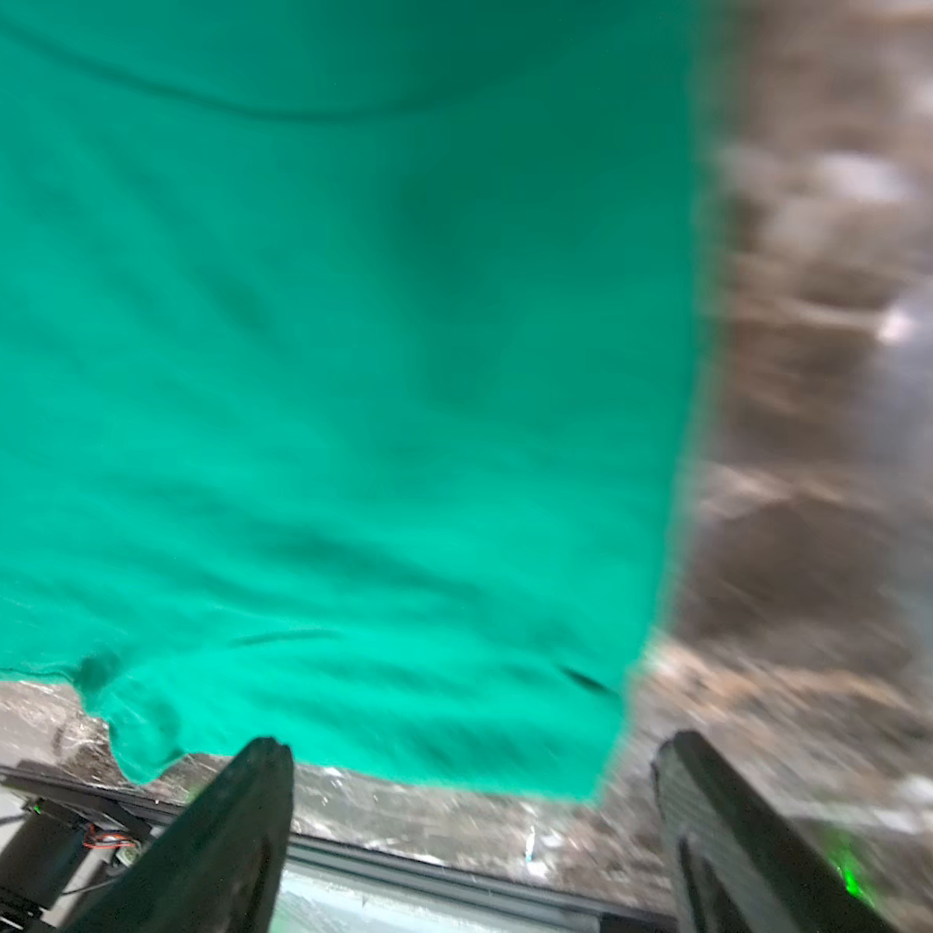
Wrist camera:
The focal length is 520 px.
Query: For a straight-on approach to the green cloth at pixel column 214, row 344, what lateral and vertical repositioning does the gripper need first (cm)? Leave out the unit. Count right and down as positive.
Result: (-4.5, -6.5)
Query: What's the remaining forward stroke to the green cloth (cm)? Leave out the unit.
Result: 2.5
